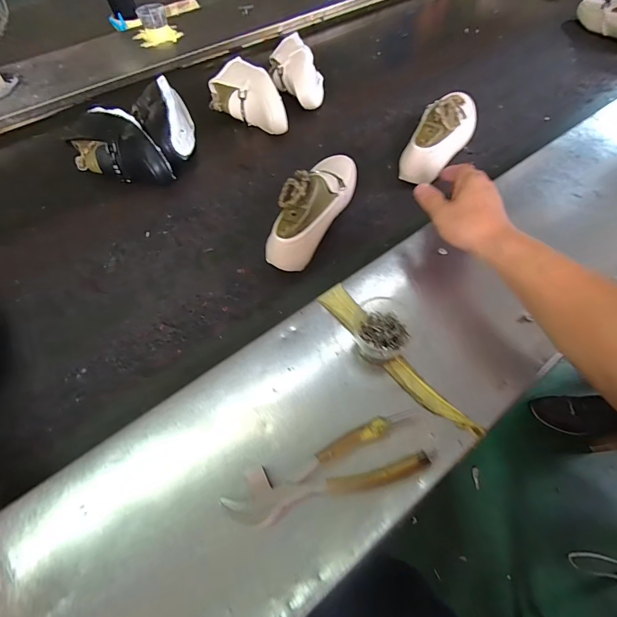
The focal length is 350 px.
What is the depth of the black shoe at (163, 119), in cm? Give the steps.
Edge pixels: (143, 90), (194, 153)
Physical size parallel to the image plane ≈ 14.6 cm
Size in pixels = sqrt((194 - 143)^2 + (153 - 90)^2) = 81 px
Depth = focal length * physical size / size in pixels = 350 * 14.6 / 81 = 63.1 cm
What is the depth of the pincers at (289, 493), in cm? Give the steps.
Edge pixels: (219, 500), (410, 420)
Physical size parallel to the image plane ≈ 18.7 cm
Size in pixels = sqrt((410 - 219)^2 + (500 - 420)^2) = 207 px
Depth = focal length * physical size / size in pixels = 350 * 18.7 / 207 = 31.6 cm
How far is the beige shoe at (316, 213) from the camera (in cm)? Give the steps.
Edge pixels: (343, 154), (269, 264)
Physical size parallel to the image plane ≈ 19.1 cm
Size in pixels = sqrt((343 - 269)^2 + (264 - 154)^2) = 133 px
Depth = focal length * physical size / size in pixels = 350 * 19.1 / 133 = 50.3 cm
